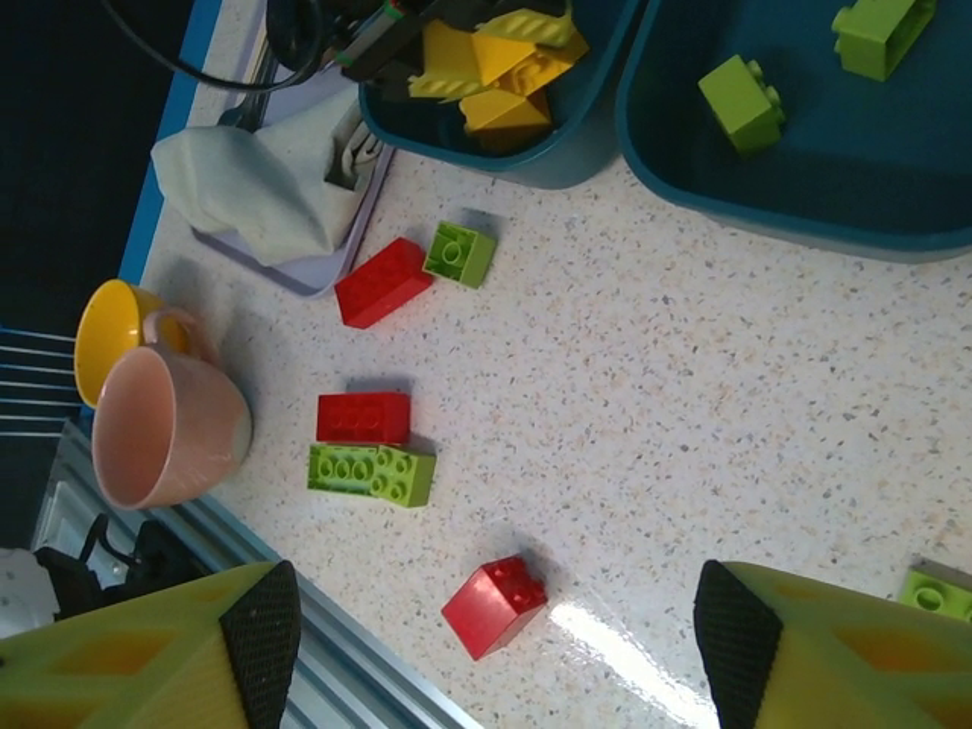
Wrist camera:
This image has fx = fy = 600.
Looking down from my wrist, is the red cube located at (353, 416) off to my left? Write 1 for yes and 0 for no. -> 1
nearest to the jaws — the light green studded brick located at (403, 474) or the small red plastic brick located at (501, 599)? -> The small red plastic brick
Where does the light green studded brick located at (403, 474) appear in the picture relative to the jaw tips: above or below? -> Above
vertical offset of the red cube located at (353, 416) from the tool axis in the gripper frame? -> Down by 124 millimetres
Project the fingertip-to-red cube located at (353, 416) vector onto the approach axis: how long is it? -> 262 millimetres
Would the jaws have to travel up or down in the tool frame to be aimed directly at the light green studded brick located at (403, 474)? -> Down
